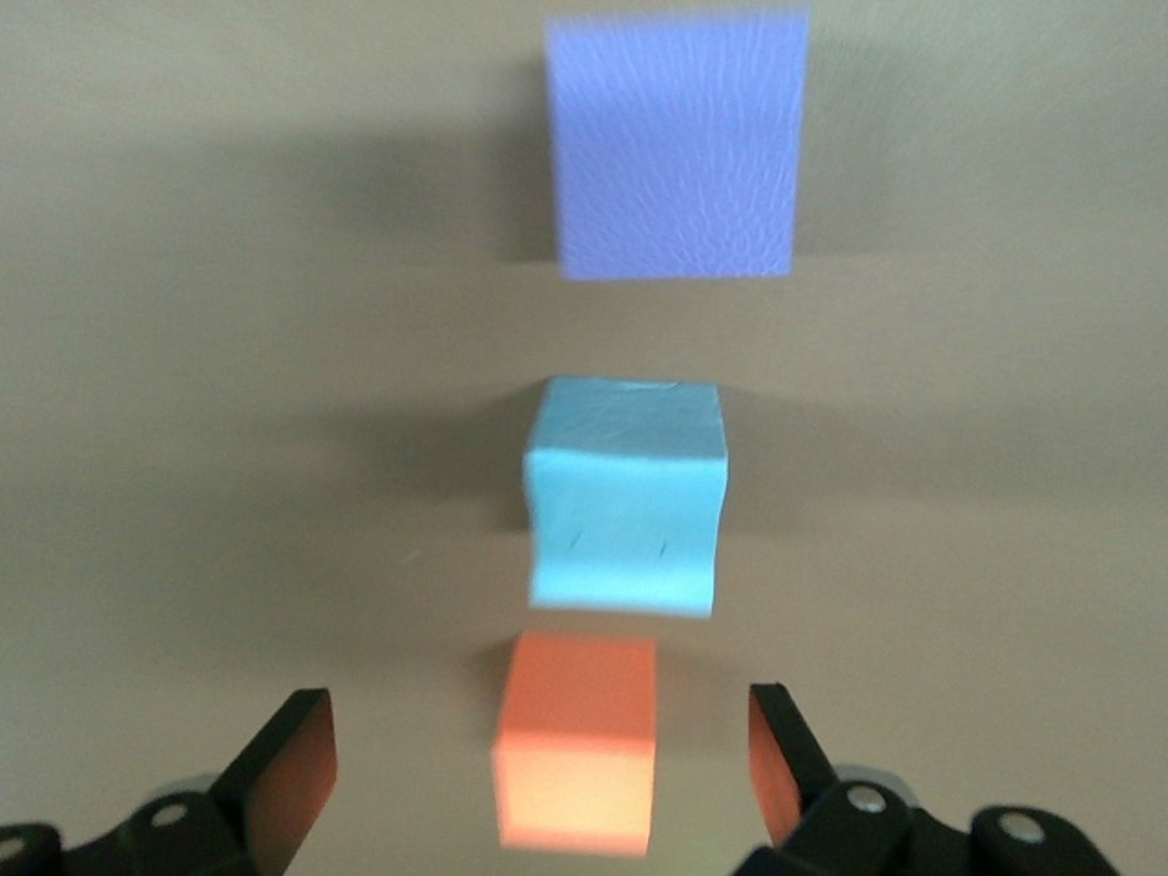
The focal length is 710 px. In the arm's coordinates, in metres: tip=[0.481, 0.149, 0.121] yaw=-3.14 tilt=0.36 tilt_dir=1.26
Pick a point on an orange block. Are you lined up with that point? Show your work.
Orange block: pixel (577, 763)
Spot straight below the gripper: (574, 541)
Gap right in the image ≈ -0.002 m
Gap up in the image ≈ -0.114 m
Image right, in the arm's axes = (cos(yaw), sin(yaw)) = (cos(-3.14), sin(-3.14)) = (-1.000, -0.002)
Image up, in the arm's axes = (-sin(yaw), cos(yaw)) = (0.002, -1.000)
Move = gap right * image right + gap up * image up = -0.002 * (-1.000, -0.002) + (-0.114) * (0.002, -1.000) = (0.002, 0.114) m
New position = tip + move = (0.481, 0.149) + (0.002, 0.114) = (0.483, 0.263) m
Distance to move = sqrt(0.002^2 + 0.114^2) = 0.114 m
Lined up (within 0.02 m)? 0.114 >= 0.02, so no
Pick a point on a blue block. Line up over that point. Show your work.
Blue block: pixel (626, 515)
Spot straight below the gripper: (574, 541)
Gap right in the image ≈ 0.016 m
Gap up in the image ≈ 0.010 m
Image right, in the arm's axes = (cos(yaw), sin(yaw)) = (cos(-3.14), sin(-3.14)) = (-1.000, -0.002)
Image up, in the arm's axes = (-sin(yaw), cos(yaw)) = (0.002, -1.000)
Move = gap right * image right + gap up * image up = 0.016 * (-1.000, -0.002) + 0.010 * (0.002, -1.000) = (-0.016, -0.010) m
New position = tip + move = (0.481, 0.149) + (-0.016, -0.010) = (0.465, 0.139) m
Distance to move = sqrt((-0.016)^2 + (-0.010)^2) = 0.019 m
Already lined up (within 0.02 m)? 0.019 < 0.02, so yes
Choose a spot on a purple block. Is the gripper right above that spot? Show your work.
Purple block: pixel (677, 146)
Spot straight below the gripper: (574, 541)
Gap right in the image ≈ 0.026 m
Gap up in the image ≈ 0.114 m
Image right, in the arm's axes = (cos(yaw), sin(yaw)) = (cos(-3.14), sin(-3.14)) = (-1.000, -0.002)
Image up, in the arm's axes = (-sin(yaw), cos(yaw)) = (0.002, -1.000)
Move = gap right * image right + gap up * image up = 0.026 * (-1.000, -0.002) + 0.114 * (0.002, -1.000) = (-0.026, -0.114) m
New position = tip + move = (0.481, 0.149) + (-0.026, -0.114) = (0.455, 0.035) m
Distance to move = sqrt((-0.026)^2 + (-0.114)^2) = 0.117 m
Lined up (within 0.02 m)? 0.117 >= 0.02, so no
